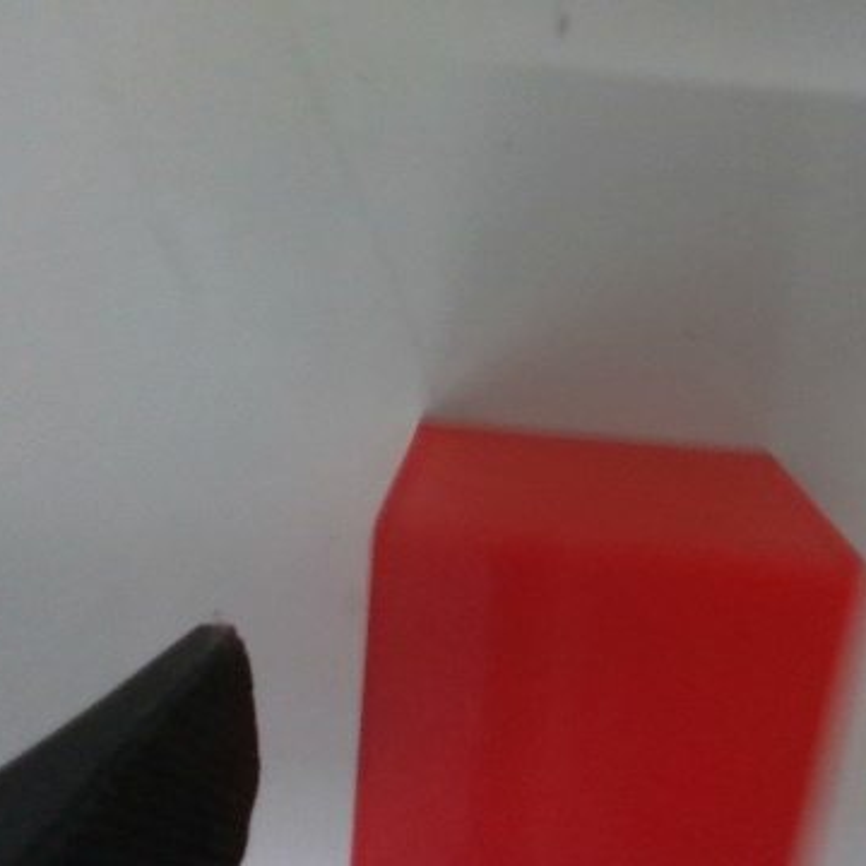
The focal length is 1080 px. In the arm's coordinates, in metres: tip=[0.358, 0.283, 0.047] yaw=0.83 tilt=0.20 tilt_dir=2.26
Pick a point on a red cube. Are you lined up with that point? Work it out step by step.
Red cube: at (609, 638)
Where the gripper would land: (573, 732)
Error right in the image ≈ 0.004 m
Error up in the image ≈ 0.012 m
Image right, in the arm's axes = (cos(yaw), sin(yaw)) = (cos(0.83), sin(0.83)) = (0.675, 0.738)
Image up, in the arm's axes = (-sin(yaw), cos(yaw)) = (-0.738, 0.675)
Move = error right * image right + error up * image up = 0.004 * (0.675, 0.738) + 0.012 * (-0.738, 0.675) = (-0.006, 0.011) m
New position = tip + move = (0.358, 0.283) + (-0.006, 0.011) = (0.352, 0.294) m
Length of the move = sqrt((-0.006)^2 + 0.011^2) = 0.013 m
Lined up (within 0.02 m)? 0.013 < 0.02, so yes
